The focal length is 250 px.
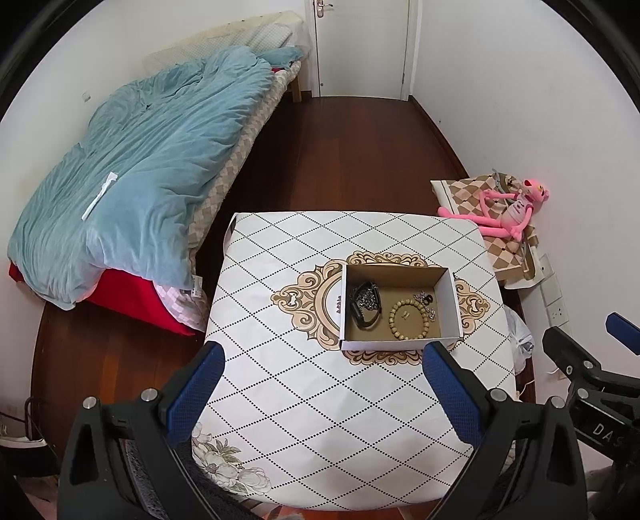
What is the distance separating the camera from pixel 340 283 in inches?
17.43

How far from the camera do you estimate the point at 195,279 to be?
1.696 ft

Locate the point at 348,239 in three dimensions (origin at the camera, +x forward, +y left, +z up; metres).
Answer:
(0.492, -0.053, 0.065)

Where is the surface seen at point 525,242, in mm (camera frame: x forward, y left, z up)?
(693, -774, 111)

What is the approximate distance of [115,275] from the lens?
0.460 meters

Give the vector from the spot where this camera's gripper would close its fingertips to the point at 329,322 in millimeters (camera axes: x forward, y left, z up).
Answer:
(277, -14, -50)

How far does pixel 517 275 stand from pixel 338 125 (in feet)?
5.057

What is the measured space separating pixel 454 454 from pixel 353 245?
1.431 ft

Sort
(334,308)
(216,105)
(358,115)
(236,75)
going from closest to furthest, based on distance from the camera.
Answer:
1. (334,308)
2. (216,105)
3. (236,75)
4. (358,115)

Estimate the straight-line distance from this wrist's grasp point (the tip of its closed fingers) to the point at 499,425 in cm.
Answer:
9.9

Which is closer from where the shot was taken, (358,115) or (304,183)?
(304,183)

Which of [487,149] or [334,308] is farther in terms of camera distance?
[487,149]

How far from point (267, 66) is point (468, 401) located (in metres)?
1.563

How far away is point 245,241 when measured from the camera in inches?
19.75

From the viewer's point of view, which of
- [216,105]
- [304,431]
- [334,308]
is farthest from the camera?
[216,105]

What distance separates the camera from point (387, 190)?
1214 mm

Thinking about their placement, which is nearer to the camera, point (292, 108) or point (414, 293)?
point (414, 293)

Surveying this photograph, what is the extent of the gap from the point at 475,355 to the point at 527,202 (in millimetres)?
670

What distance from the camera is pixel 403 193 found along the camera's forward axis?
3.932ft

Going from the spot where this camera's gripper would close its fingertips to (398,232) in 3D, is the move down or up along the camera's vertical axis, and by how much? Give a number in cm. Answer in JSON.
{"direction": "up", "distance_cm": 11.8}

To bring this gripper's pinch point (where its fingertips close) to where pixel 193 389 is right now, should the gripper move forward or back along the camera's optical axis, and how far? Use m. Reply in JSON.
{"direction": "back", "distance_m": 0.053}

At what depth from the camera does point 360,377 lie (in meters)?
0.357

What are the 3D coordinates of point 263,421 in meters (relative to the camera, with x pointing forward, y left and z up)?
(0.326, 0.091, -0.233)

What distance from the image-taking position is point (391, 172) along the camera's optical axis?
128.8 centimetres

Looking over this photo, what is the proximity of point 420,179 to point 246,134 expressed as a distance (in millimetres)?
976

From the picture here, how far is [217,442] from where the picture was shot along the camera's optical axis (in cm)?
30.3

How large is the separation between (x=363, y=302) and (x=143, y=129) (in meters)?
1.148
